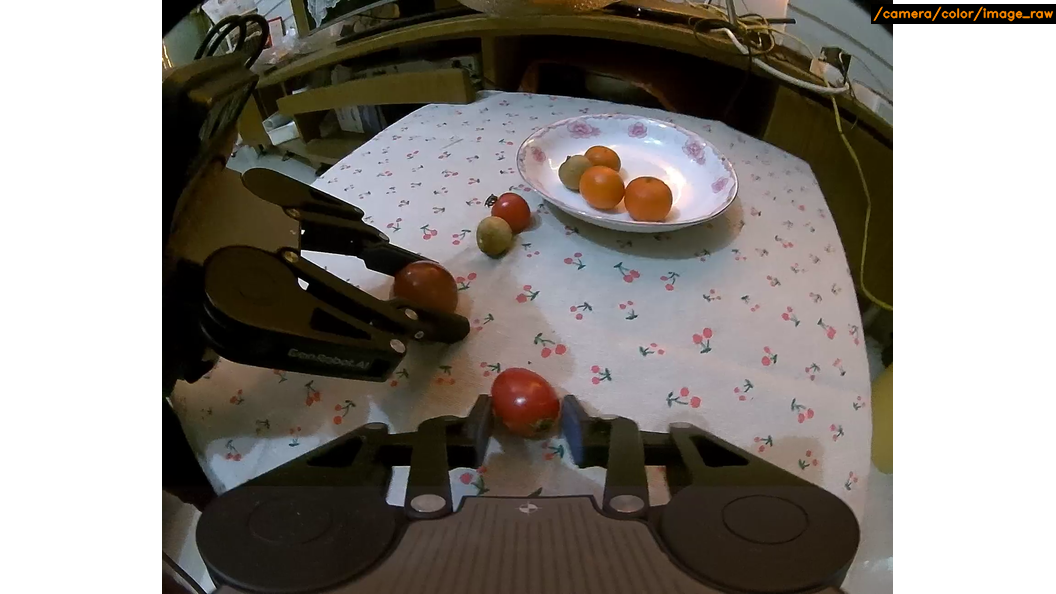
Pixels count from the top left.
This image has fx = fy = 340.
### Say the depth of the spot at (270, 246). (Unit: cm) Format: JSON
{"result_cm": 10.7}

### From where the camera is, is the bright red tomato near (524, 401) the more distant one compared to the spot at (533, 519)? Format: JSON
{"result": true}

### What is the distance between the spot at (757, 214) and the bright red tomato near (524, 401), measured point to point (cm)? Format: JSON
{"result_cm": 26.2}

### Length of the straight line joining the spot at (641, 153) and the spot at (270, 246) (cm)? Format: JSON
{"result_cm": 30.7}

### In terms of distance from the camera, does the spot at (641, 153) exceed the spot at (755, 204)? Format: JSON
{"result": true}

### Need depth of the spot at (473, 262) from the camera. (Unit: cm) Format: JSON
{"result_cm": 23.2}

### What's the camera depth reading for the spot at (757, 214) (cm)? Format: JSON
{"result_cm": 23.9}

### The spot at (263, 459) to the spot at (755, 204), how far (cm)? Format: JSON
{"result_cm": 43.4}

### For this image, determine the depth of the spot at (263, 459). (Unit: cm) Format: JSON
{"result_cm": 15.3}

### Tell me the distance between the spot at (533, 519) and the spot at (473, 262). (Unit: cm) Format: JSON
{"result_cm": 19.9}

